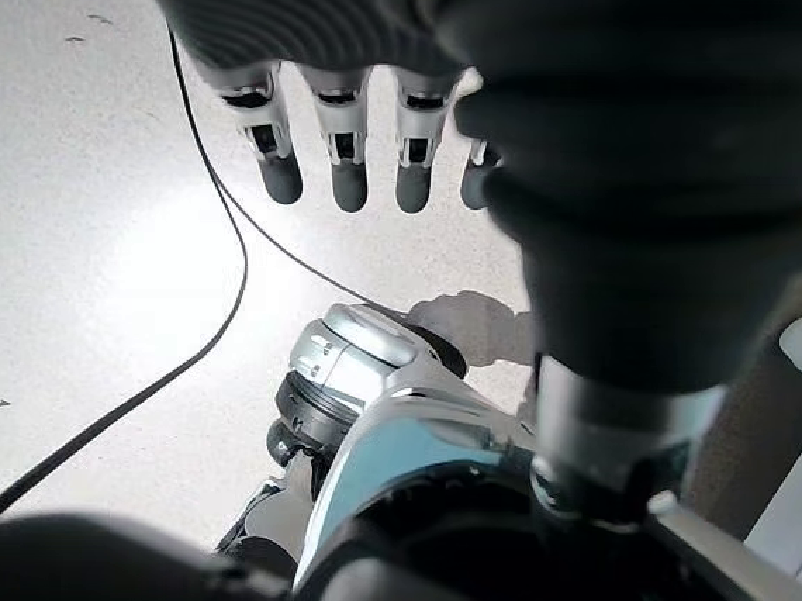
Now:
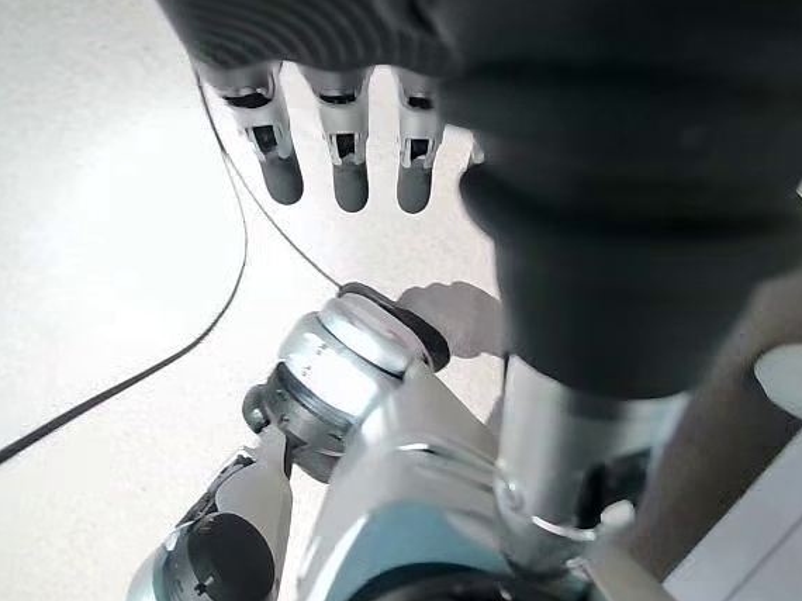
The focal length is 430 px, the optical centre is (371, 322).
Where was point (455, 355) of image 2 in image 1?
[470, 365]
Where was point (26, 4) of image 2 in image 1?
[33, 89]
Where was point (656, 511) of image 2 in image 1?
[703, 503]
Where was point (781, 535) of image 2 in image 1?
out of view
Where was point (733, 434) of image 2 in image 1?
[770, 412]
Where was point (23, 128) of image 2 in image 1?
[38, 200]
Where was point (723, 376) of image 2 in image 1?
[748, 353]
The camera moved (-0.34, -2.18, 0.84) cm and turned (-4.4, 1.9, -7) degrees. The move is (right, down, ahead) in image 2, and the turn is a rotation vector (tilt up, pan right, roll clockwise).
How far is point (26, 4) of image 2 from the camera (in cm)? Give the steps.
Match in image 1: (33, 89)
Lens distortion: too large to triangulate
Depth ≈ 60.0 cm
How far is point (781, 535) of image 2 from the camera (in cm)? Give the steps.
Match in image 1: out of view, so can't triangulate
Depth ≈ 53.3 cm
